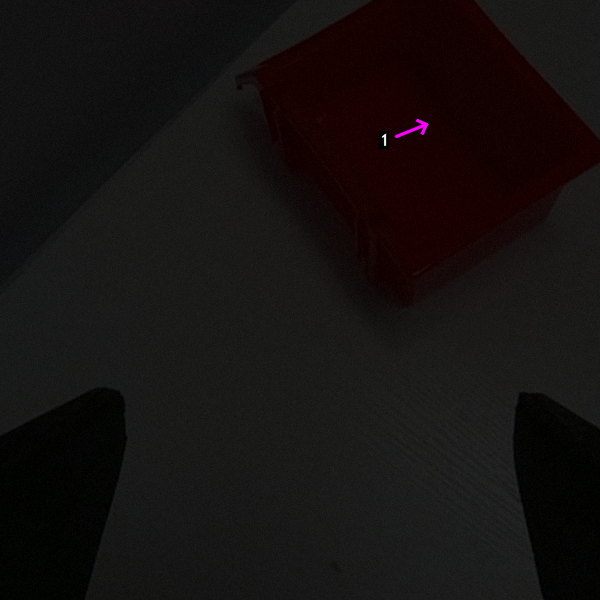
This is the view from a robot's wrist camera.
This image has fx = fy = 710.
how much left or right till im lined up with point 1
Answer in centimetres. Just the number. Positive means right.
5.7
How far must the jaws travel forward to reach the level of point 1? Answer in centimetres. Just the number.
29.2
